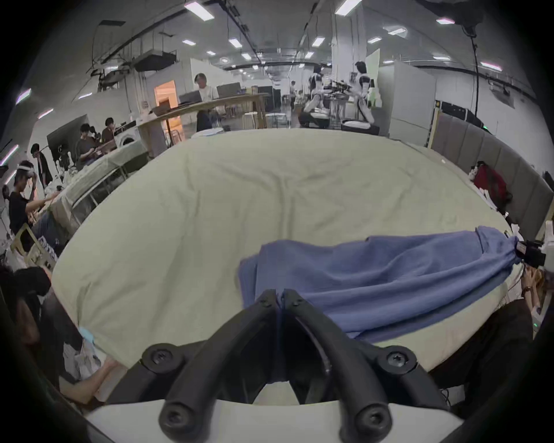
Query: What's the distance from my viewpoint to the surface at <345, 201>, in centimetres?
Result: 31.9 cm
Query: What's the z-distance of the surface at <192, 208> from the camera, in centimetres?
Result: 31.7 cm
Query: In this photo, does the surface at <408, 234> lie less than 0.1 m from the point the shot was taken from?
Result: no
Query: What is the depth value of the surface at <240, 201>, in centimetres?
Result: 32.8 cm
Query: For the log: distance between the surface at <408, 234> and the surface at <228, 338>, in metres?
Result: 0.322 m
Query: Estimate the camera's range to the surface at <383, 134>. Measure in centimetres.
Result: 257.7 cm
